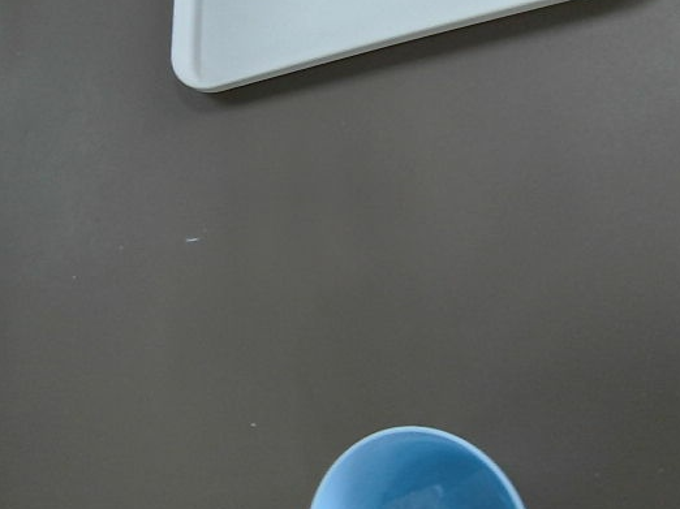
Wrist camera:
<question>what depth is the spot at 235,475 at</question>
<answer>12.3 inches.</answer>
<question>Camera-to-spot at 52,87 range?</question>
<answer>17.3 inches.</answer>
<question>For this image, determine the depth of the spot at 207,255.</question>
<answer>13.9 inches.</answer>
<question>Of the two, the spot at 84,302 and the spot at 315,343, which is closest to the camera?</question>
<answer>The spot at 315,343.</answer>
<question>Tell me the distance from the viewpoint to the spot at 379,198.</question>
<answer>12.9 inches.</answer>
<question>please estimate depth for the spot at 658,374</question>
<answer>10.3 inches.</answer>
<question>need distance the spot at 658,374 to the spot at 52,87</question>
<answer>16.9 inches.</answer>
